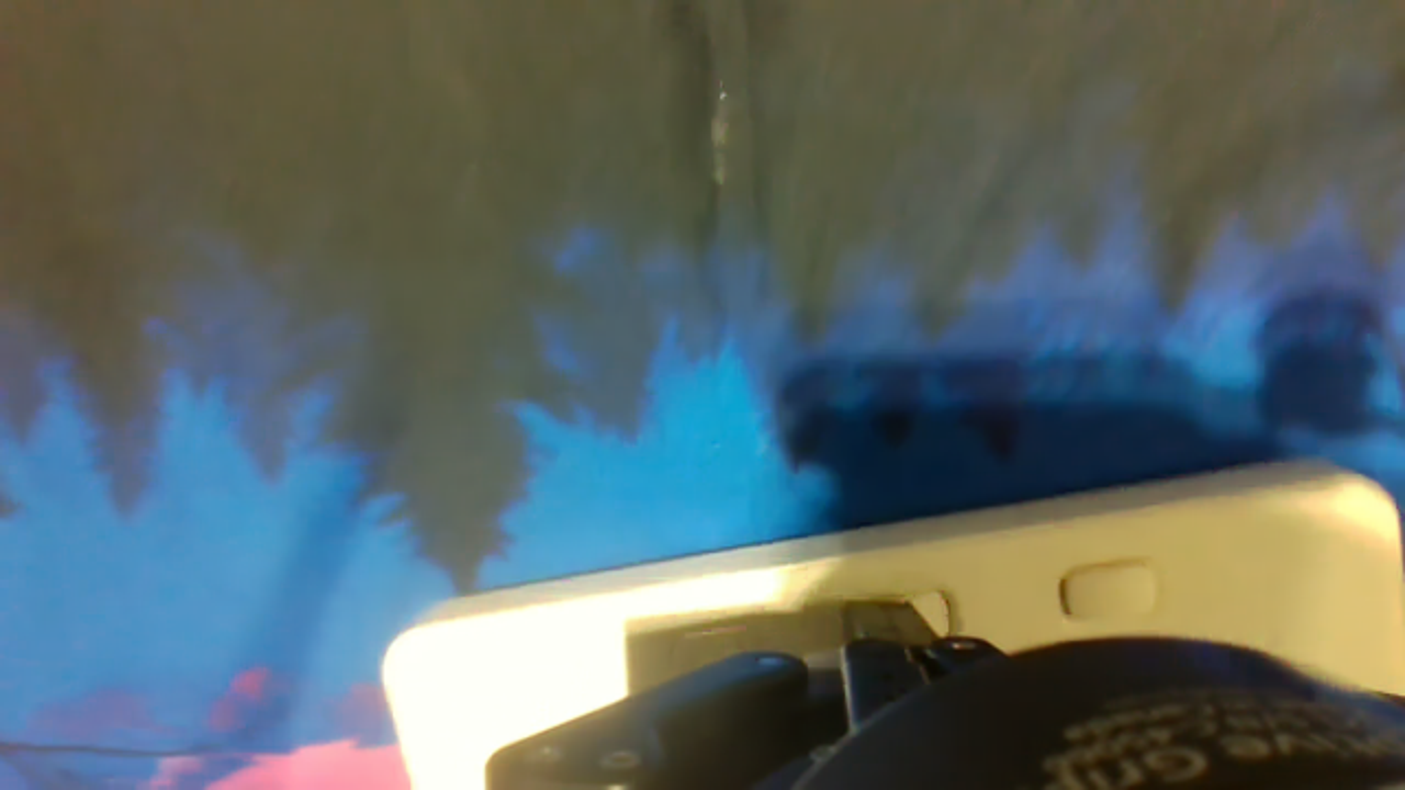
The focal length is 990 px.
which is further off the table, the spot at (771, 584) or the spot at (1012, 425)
The spot at (771, 584).
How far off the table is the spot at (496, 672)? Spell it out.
Three centimetres.
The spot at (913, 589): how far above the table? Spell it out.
Three centimetres.
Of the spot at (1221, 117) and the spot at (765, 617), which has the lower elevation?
The spot at (1221, 117).
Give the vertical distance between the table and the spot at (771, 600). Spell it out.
Three centimetres.
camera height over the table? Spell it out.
Twenty-three centimetres.
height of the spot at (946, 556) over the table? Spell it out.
Three centimetres.
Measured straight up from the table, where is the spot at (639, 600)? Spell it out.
Three centimetres.
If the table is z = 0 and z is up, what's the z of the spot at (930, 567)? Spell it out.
Three centimetres.
